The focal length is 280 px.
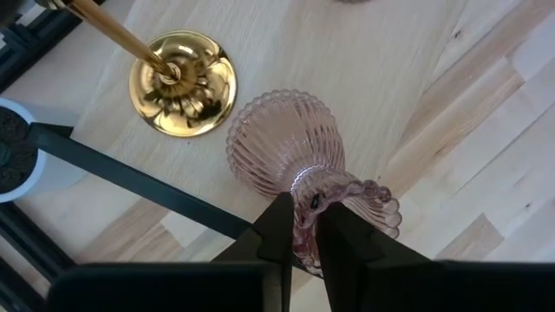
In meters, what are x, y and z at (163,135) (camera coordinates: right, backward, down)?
(-0.079, -0.190, -0.016)

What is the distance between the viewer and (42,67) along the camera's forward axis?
31.2 cm

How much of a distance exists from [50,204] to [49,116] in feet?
0.40

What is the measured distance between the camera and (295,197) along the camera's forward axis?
0.349 feet

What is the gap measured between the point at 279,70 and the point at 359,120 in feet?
0.22

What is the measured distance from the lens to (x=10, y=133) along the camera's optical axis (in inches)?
9.35

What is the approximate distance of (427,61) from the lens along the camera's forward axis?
0.21 meters

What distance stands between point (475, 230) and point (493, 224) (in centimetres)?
2.8

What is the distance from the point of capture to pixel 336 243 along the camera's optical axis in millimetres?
75

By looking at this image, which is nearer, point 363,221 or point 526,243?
point 363,221

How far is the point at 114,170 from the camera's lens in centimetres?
14.1

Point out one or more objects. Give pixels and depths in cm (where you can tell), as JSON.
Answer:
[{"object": "gold candlestick", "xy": [183, 83], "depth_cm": 18.0}, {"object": "pink glass holder", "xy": [290, 151]}]

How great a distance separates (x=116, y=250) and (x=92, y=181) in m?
0.09

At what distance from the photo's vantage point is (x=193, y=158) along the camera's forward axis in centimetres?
19.4

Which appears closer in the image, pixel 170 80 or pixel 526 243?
pixel 170 80

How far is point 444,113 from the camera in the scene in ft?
1.21

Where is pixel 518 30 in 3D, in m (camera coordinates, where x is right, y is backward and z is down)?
(0.322, -0.376, -0.173)

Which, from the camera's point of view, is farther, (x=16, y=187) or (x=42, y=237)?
(x=42, y=237)
